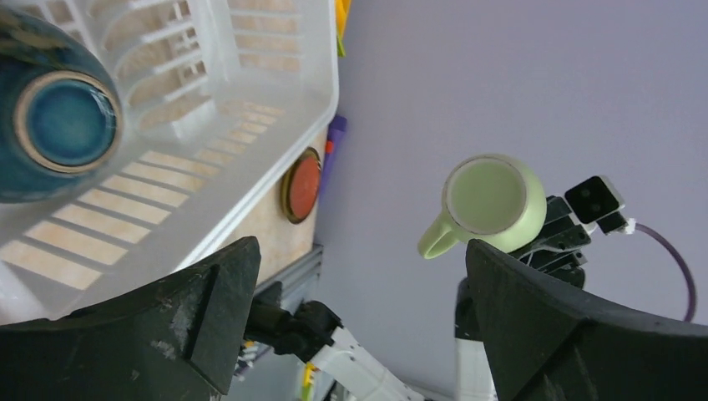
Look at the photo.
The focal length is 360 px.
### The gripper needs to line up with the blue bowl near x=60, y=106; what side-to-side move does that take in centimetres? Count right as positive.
-17

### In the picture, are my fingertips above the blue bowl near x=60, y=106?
No

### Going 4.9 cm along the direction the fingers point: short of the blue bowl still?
Yes

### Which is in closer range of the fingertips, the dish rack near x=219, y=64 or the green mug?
green mug

